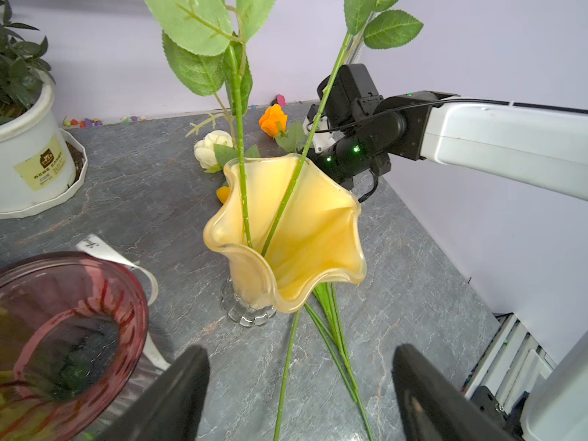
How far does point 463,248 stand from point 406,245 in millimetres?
144

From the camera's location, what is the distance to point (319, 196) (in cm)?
25.5

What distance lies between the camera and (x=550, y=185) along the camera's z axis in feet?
0.61

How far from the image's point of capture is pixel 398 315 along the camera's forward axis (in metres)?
0.46

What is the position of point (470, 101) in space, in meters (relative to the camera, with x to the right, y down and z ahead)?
(0.156, -0.098, 0.215)

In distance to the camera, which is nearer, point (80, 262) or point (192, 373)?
point (192, 373)

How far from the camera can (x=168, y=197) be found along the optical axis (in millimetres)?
437

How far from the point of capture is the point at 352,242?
0.718 feet

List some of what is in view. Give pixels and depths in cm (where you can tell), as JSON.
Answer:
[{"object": "pale yellow vase", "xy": [296, 237], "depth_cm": 28.6}, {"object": "dark purple vase", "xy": [36, 344]}]

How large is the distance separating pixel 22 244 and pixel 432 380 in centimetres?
48.3

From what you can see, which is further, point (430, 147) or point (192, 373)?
point (430, 147)

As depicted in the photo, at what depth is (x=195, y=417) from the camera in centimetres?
8.6

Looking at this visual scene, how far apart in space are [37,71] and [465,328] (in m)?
0.77

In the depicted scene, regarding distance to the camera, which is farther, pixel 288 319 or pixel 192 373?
pixel 288 319

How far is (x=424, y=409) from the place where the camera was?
7.5 centimetres

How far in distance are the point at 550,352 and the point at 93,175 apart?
3.116 feet

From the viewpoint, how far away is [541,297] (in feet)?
1.65

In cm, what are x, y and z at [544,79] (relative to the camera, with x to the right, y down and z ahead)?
(42.3, -22.3, 40.9)
